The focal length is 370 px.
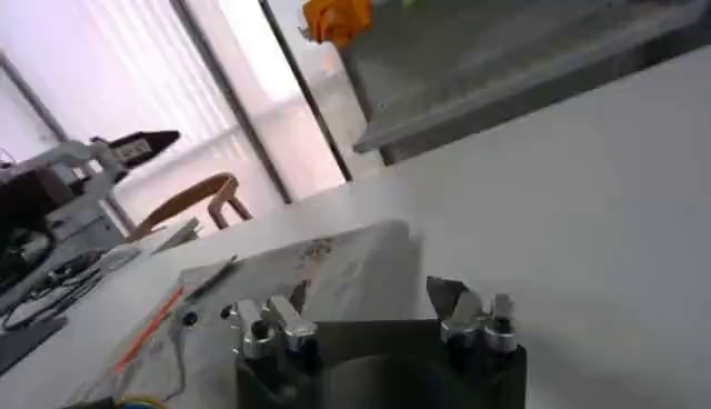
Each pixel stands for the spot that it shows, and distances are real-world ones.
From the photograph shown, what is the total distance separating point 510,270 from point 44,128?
2.863m

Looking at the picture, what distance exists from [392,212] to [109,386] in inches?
13.63

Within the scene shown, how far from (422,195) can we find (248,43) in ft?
5.217

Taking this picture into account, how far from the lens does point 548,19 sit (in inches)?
46.93

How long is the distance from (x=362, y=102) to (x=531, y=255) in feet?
4.213

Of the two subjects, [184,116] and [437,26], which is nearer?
[437,26]

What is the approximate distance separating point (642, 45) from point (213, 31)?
170.1cm

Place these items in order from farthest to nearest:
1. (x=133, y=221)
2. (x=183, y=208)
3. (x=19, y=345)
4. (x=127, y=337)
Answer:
(x=133, y=221)
(x=183, y=208)
(x=19, y=345)
(x=127, y=337)

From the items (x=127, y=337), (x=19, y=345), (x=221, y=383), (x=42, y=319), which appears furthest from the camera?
(x=42, y=319)

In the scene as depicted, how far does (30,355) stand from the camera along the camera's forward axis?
1.932 feet

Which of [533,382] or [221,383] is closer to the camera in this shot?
[533,382]

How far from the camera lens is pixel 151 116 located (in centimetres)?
201.6

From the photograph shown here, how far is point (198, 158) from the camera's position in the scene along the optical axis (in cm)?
207.7

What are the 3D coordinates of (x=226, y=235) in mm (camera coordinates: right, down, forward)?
(-246, 43, 677)

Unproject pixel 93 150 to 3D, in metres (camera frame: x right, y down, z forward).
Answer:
(-0.180, -0.041, 0.247)

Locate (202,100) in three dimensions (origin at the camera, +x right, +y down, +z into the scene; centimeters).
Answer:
(-81.5, -57.5, 190.0)

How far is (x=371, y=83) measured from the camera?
4.642 feet

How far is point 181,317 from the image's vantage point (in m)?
0.430

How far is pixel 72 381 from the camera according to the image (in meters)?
0.426

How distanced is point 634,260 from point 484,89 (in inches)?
35.62

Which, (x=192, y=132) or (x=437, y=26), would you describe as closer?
(x=437, y=26)

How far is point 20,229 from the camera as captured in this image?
0.806 ft

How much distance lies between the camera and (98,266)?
0.933 metres
